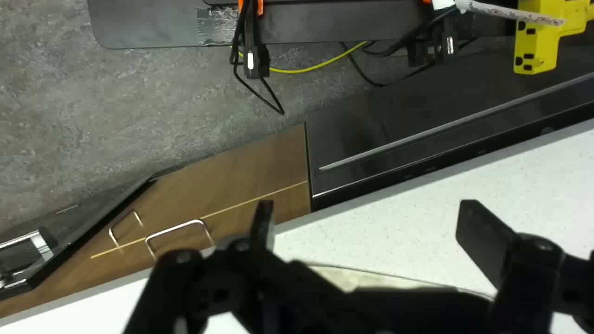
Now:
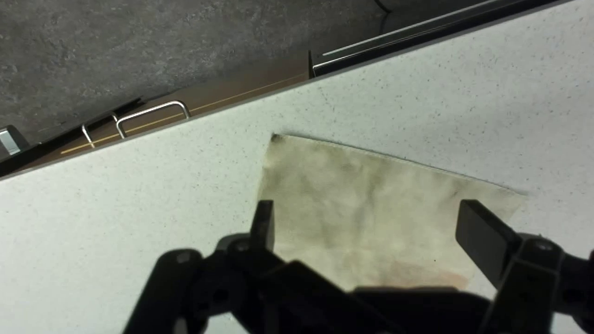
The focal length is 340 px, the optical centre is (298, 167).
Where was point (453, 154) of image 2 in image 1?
[434, 269]
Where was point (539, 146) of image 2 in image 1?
hidden
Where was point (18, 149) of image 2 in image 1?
[50, 251]
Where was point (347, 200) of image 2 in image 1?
hidden
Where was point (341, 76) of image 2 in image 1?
[337, 217]
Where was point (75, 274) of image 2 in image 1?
out of view
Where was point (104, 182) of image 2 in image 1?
hidden
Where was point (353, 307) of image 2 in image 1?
on the gripper
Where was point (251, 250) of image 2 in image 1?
on the gripper
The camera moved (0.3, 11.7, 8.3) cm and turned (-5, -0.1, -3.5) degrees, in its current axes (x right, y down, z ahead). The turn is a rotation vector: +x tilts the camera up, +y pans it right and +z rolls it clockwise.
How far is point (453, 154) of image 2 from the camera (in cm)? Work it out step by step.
Match in image 1: (434, 269)
Lens distortion: small
Corrected for the turn = (434, 269) rotated by (5, 0.1, 3.5) degrees = (426, 245)
Parallax in y = 245 - 154 = 91 px
Pixels from centre = 245 - 167 = 78 px
Depth = (focal length × move down - pixels from centre × move ahead) / parallax = (340 × 11.7 - 78 × 8.3) / 91 = (3978 - 647.4) / 91 = 3330.6 / 91 = 36.6 cm
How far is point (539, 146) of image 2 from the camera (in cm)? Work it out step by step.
Match in image 1: hidden, so can't triangulate
Depth ≈ 35.7 cm
